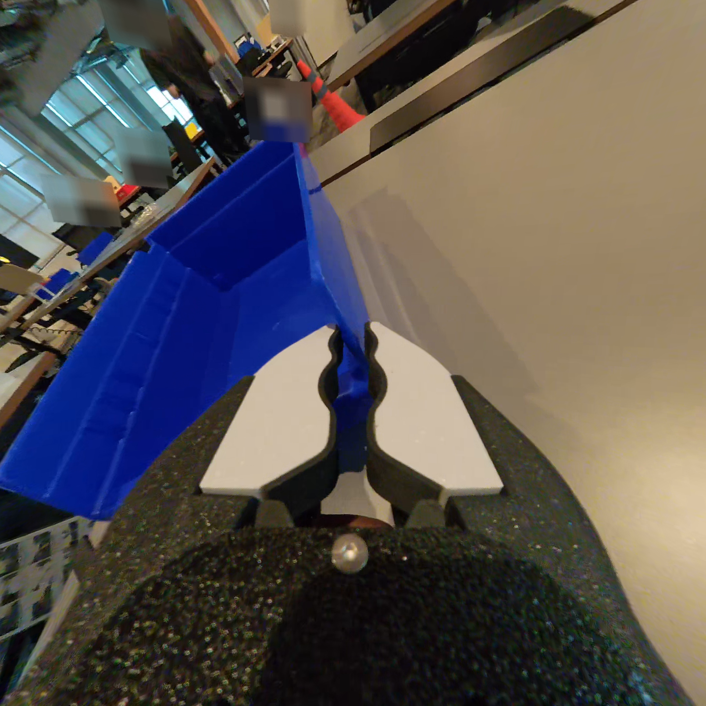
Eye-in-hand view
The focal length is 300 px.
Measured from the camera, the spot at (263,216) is 12.9 inches away.
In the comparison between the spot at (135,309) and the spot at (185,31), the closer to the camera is the spot at (135,309).
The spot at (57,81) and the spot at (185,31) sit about 188.9 inches from each other.
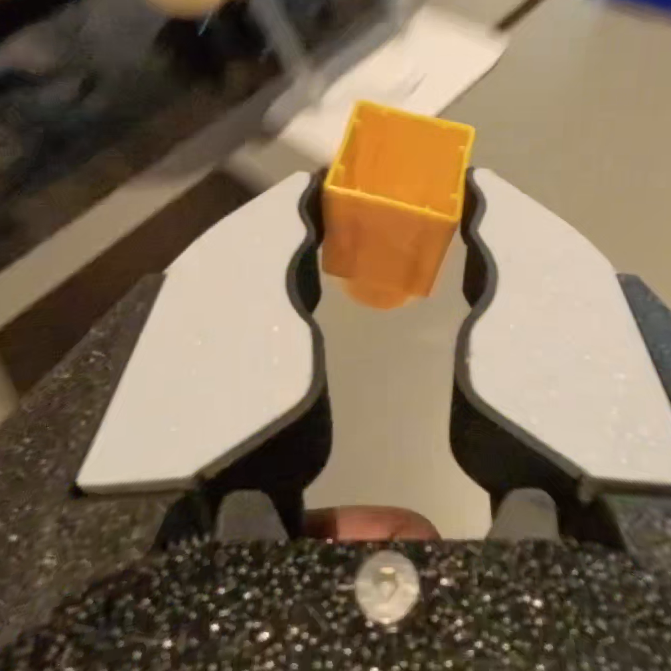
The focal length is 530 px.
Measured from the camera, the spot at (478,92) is 19.0 inches away.
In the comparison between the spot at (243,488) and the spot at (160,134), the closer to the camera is the spot at (243,488).
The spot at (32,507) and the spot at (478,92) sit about 20.4 inches from each other.
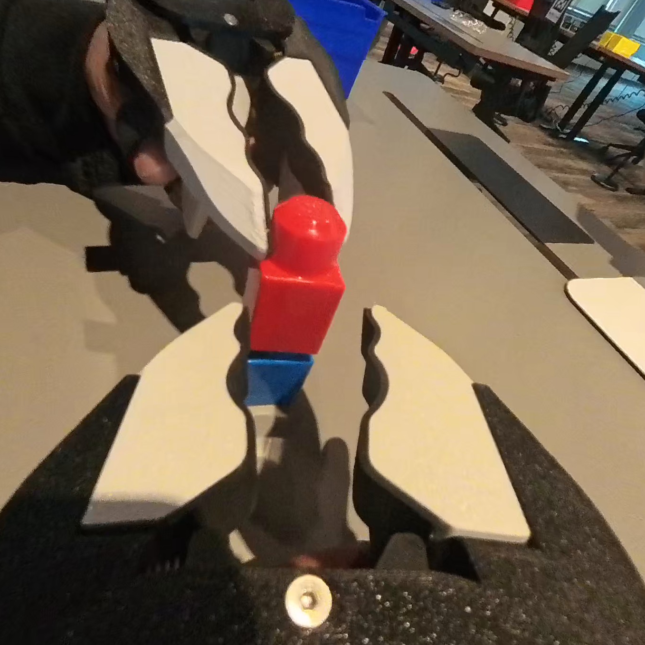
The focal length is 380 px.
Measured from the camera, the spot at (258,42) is 6.6 inches away.
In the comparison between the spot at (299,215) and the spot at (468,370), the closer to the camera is the spot at (299,215).
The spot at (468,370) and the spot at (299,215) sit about 6.9 inches from each other.
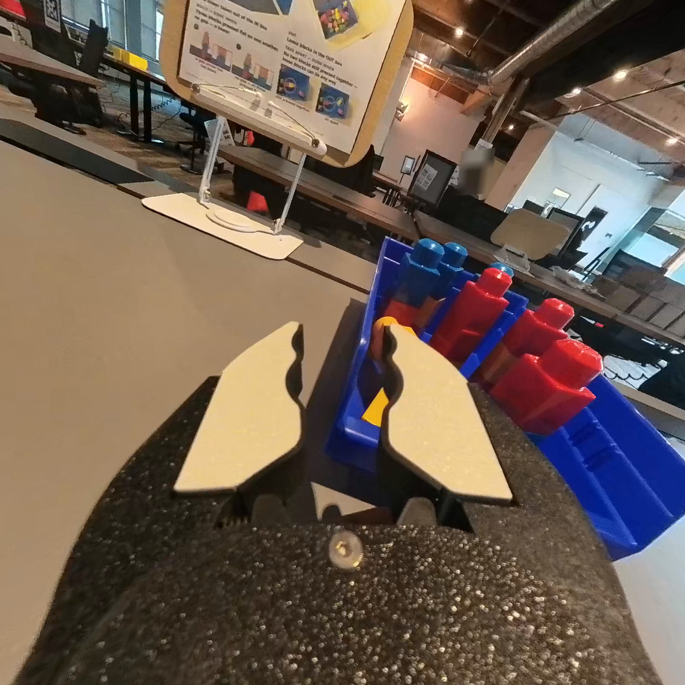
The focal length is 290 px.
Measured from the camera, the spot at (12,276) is 9.4 inches away.
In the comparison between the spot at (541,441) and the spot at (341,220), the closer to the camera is the spot at (541,441).
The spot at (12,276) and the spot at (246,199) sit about 78.5 inches from each other.
